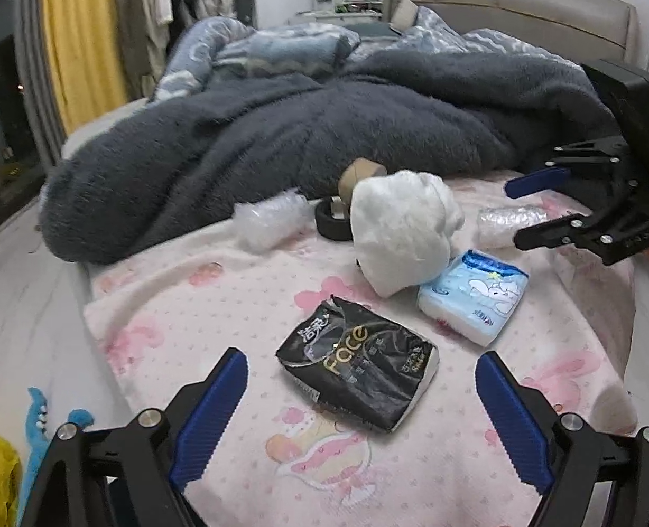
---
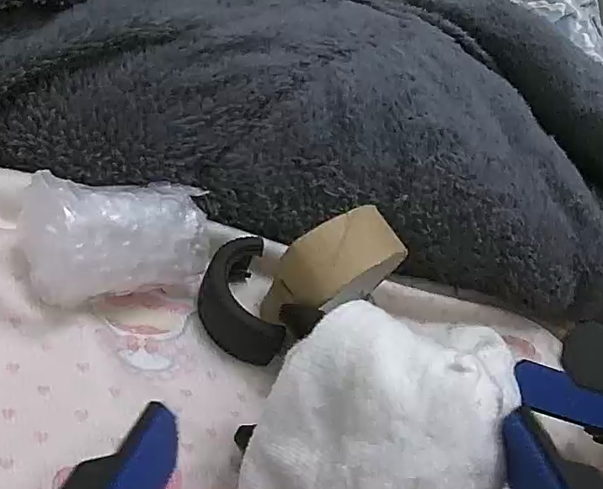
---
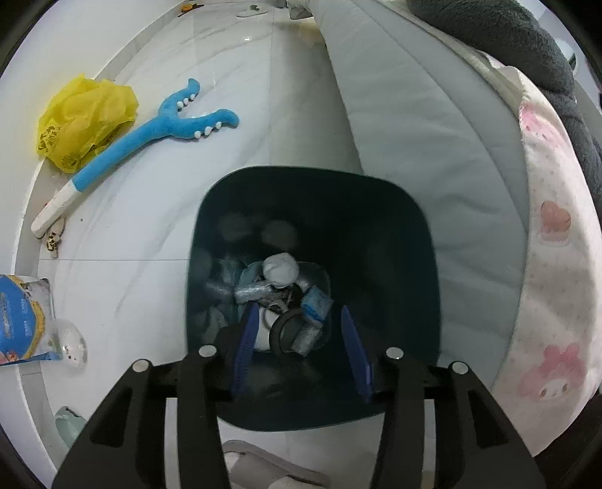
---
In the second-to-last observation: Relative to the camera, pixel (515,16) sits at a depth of 33.9 centimeters.
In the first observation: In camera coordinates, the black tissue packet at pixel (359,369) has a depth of 15.3 centimeters.
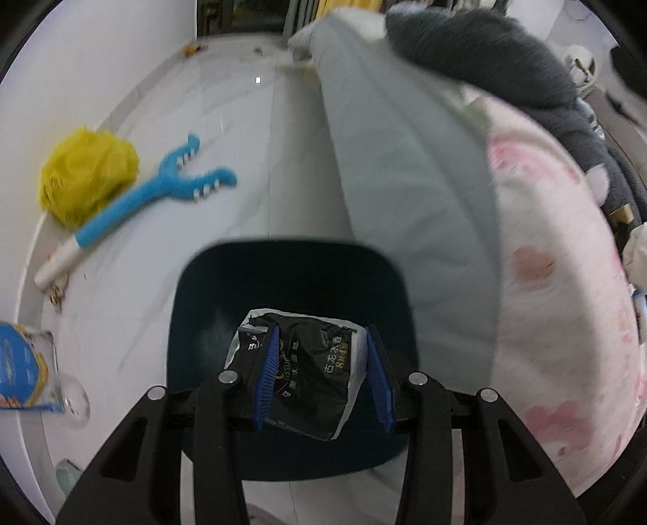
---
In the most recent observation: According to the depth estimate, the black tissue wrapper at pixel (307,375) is 10.7 centimeters from the camera.
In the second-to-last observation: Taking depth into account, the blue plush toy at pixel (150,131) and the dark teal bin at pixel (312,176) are 51.3 centimeters apart.
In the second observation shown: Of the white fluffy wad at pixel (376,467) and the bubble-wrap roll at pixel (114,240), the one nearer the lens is the white fluffy wad.
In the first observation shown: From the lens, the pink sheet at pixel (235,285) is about 23.0 centimeters away.
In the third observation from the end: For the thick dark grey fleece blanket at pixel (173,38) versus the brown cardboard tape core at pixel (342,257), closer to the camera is the brown cardboard tape core.
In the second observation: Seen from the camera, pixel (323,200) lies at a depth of 21.3 centimeters.
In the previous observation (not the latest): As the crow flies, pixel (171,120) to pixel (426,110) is 57.1 centimeters.
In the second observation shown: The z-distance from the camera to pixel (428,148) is 22.4 centimeters.
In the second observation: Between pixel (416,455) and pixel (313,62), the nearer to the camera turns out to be pixel (416,455).
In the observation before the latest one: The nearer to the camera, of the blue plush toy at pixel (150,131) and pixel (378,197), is pixel (378,197).
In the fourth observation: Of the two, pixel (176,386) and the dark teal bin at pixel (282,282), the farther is the dark teal bin at pixel (282,282).
